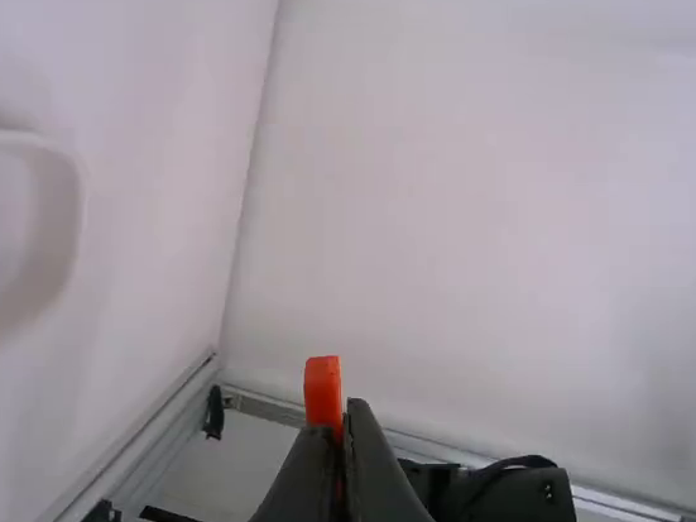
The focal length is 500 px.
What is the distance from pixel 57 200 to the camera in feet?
1.240

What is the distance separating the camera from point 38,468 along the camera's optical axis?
47.9 centimetres

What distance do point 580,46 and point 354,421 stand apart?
0.921 m

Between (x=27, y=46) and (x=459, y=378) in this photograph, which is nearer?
(x=27, y=46)

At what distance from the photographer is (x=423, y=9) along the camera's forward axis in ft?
2.695

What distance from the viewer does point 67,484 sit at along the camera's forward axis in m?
0.542

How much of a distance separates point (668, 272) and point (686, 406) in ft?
0.849

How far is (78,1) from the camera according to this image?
0.378m

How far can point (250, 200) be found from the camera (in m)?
0.936

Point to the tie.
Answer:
(322, 387)

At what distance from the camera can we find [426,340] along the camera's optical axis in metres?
0.956

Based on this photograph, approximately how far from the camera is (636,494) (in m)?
0.961

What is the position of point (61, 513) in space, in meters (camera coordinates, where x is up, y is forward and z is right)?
(-0.272, 0.524, -0.309)

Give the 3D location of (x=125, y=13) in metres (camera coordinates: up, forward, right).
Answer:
(0.227, 0.439, -0.204)

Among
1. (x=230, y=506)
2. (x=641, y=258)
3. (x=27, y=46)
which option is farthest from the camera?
(x=641, y=258)

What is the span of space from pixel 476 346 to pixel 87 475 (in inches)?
26.48

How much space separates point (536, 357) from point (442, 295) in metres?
0.212

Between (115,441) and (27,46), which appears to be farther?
(115,441)
